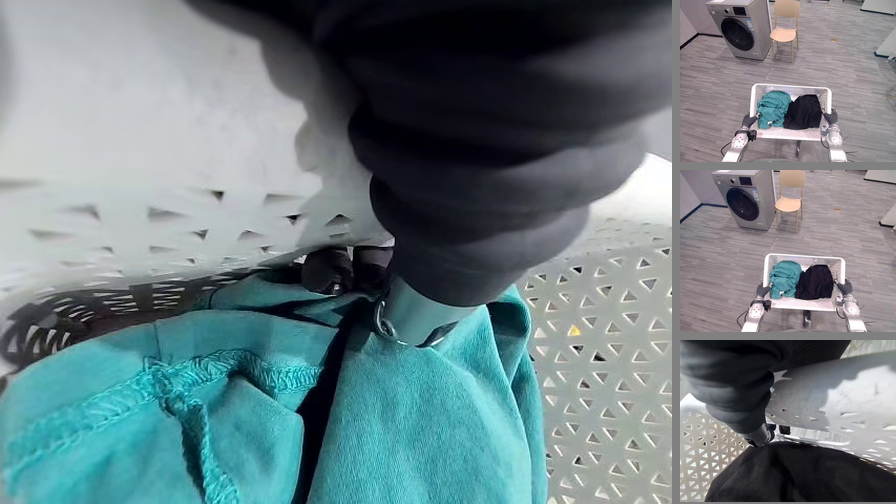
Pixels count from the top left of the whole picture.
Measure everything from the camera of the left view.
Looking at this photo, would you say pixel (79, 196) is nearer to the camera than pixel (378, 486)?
yes

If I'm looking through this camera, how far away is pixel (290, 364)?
9.4 cm

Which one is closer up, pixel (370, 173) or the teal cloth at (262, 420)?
pixel (370, 173)

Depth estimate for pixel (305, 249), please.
9.8 cm

